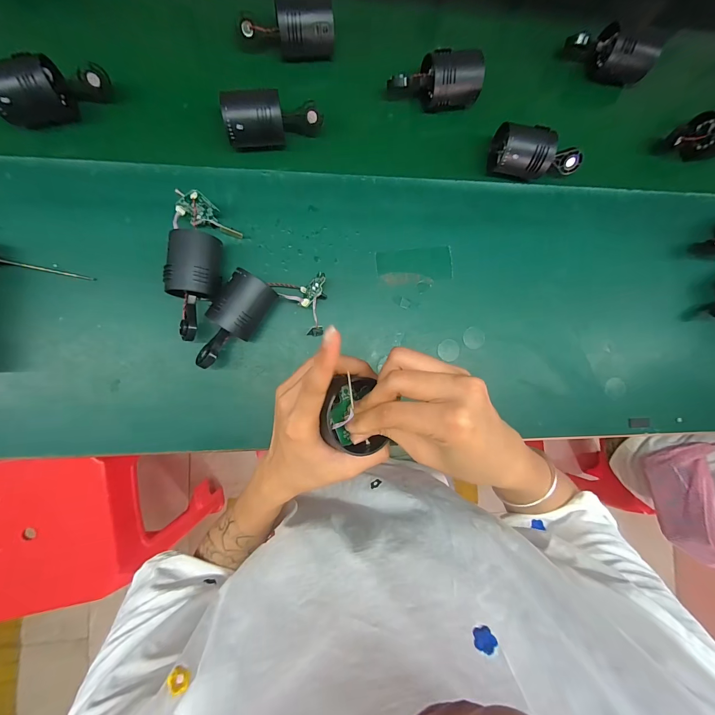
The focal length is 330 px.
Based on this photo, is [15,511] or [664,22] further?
[664,22]

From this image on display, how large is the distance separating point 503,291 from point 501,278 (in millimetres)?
18

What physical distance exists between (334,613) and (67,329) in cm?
41.2

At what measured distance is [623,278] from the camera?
45.7 centimetres

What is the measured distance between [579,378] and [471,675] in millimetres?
393

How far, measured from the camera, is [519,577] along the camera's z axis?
235mm

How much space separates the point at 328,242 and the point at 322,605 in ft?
1.226

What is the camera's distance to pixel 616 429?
1.484ft

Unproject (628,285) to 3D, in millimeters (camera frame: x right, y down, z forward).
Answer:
(374, -99, 456)

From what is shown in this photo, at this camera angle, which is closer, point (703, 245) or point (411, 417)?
point (411, 417)

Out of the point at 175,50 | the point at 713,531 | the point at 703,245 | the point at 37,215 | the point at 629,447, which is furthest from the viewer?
the point at 629,447

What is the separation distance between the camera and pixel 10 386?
37.7 centimetres

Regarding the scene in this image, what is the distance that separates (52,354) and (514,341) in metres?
0.567

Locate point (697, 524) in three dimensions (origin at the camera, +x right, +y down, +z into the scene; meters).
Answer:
(0.590, 0.290, 0.572)

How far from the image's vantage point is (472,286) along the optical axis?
438 mm

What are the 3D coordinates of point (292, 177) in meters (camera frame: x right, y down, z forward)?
(-0.082, -0.228, 0.416)

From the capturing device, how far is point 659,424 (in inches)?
18.31

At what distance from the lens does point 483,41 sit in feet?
2.591

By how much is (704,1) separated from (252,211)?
1097 millimetres

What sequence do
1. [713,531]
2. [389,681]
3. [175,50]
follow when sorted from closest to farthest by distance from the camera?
[389,681], [713,531], [175,50]

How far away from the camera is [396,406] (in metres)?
0.199

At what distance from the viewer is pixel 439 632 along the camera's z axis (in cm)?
20.0

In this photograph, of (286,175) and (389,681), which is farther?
(286,175)
